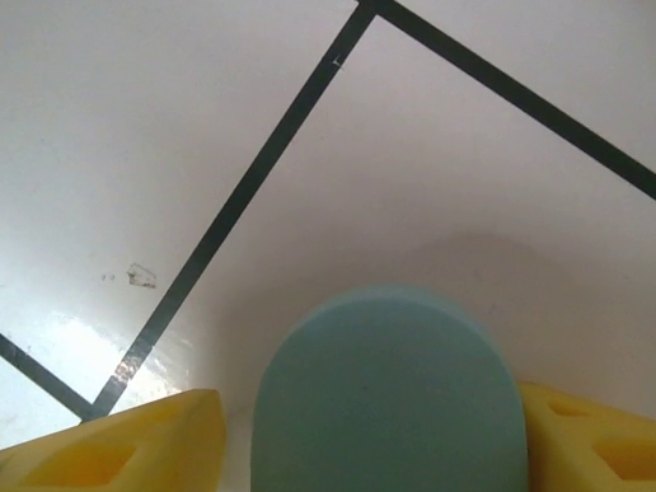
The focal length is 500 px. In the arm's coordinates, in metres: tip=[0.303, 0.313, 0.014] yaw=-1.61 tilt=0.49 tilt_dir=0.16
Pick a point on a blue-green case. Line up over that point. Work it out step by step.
Blue-green case: at (387, 415)
Where the gripper would land: (360, 414)
Gap right in the picture ≈ 0.006 m
Gap up in the picture ≈ 0.008 m
Picture right, in the arm's axes = (cos(yaw), sin(yaw)) = (cos(-1.61), sin(-1.61)) = (-0.039, -0.999)
Picture up, in the arm's axes = (-sin(yaw), cos(yaw)) = (0.999, -0.039)
Move = gap right · picture right + gap up · picture up = 0.006 · (-0.039, -0.999) + 0.008 · (0.999, -0.039) = (0.008, -0.006) m
Target = tip + move = (0.303, 0.313) + (0.008, -0.006) = (0.311, 0.307) m
Distance to move = √(0.008² + (-0.006)²) = 0.010 m
Lined up to begin with (within 0.02 m)? 0.010 < 0.02, so yes
